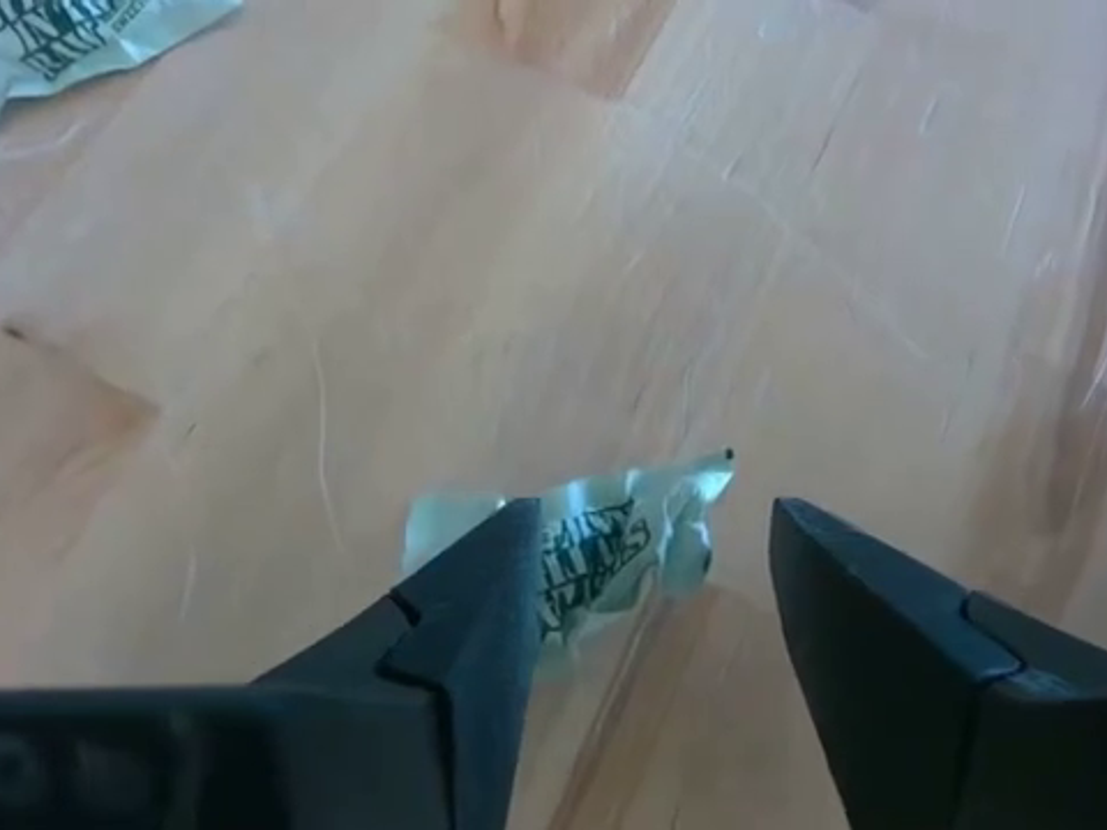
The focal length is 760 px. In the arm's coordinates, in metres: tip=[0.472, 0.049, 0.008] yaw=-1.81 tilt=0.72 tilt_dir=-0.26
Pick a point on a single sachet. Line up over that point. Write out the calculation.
Single sachet: at (607, 536)
Going straight down, the gripper lands at: (666, 555)
Error right in the picture ≈ -0.010 m
Error up in the picture ≈ 0.003 m
Picture right, in the arm's axes = (cos(yaw), sin(yaw)) = (cos(-1.81), sin(-1.81)) = (-0.237, -0.972)
Picture up, in the arm's axes = (-sin(yaw), cos(yaw)) = (0.972, -0.237)
Move = error right × picture right + error up × picture up = -0.010 × (-0.237, -0.972) + 0.003 × (0.972, -0.237) = (0.005, 0.009) m
New position = tip + move = (0.472, 0.049) + (0.005, 0.009) = (0.477, 0.058) m
Length of the move = √(0.005² + 0.009²) = 0.010 m
Already lined up (within 0.02 m)? 0.010 < 0.02, so yes
